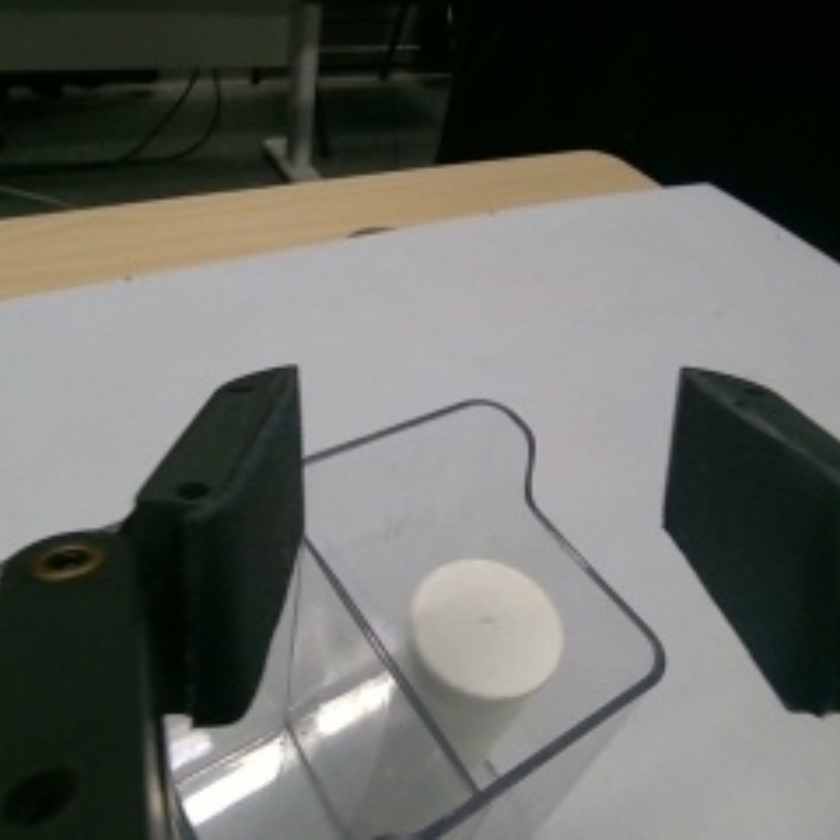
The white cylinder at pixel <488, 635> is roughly 2.5 cm across.
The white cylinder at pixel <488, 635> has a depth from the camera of 13.4 cm.
